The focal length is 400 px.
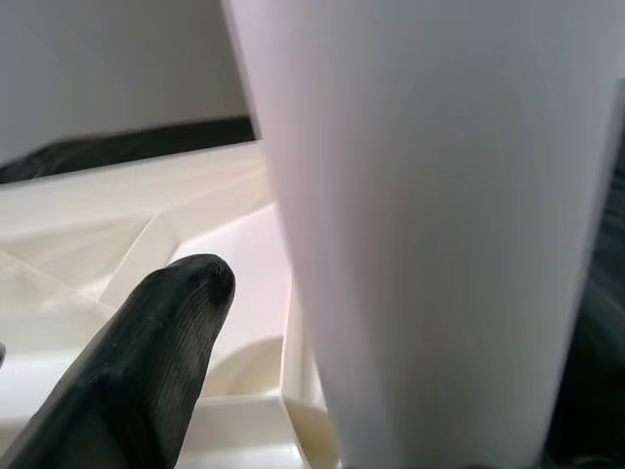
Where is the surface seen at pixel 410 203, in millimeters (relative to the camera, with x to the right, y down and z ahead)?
(11, -3, 46)

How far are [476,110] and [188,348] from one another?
5.9 centimetres

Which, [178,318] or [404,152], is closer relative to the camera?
[404,152]

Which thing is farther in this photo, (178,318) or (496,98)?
(178,318)

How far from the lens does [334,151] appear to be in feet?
0.139

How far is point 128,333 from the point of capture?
0.063m

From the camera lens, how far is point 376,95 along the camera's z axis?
0.040 metres

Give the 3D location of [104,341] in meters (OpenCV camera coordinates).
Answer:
(-0.034, 0.018, 0.063)

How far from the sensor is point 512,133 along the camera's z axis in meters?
0.042

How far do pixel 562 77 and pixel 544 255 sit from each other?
0.021 m

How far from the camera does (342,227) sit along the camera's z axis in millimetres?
47

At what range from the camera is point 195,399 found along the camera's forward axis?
2.90 inches

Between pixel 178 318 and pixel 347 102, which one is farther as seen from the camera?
pixel 178 318

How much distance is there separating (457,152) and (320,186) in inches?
0.60

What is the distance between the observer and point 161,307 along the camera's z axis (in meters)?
0.068

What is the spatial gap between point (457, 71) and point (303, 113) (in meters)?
0.016

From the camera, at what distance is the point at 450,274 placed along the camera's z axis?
2.03 inches

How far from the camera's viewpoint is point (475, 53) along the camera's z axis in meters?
0.038

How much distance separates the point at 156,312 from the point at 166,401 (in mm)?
14

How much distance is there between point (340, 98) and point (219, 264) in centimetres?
6.3

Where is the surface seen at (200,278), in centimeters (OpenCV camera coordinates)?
(-2.3, 1.0, 8.1)
